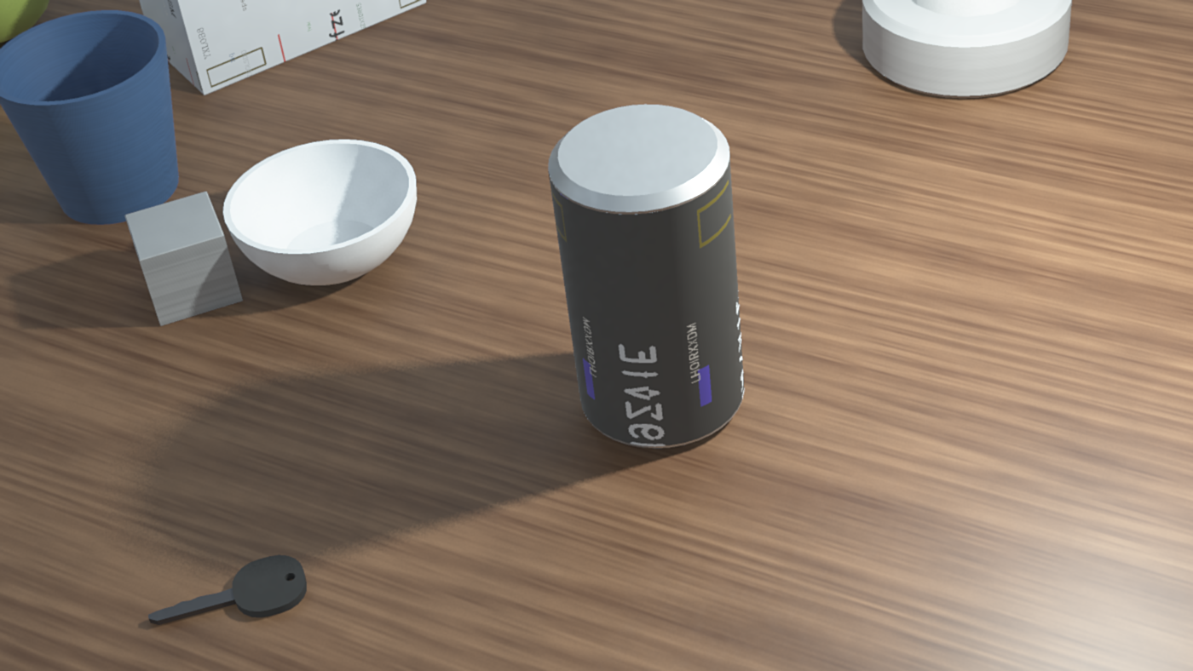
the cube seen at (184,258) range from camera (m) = 0.790
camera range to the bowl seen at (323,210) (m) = 0.849
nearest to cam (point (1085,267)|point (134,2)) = point (1085,267)
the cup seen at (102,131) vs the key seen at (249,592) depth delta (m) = 0.156
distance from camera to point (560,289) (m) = 0.798
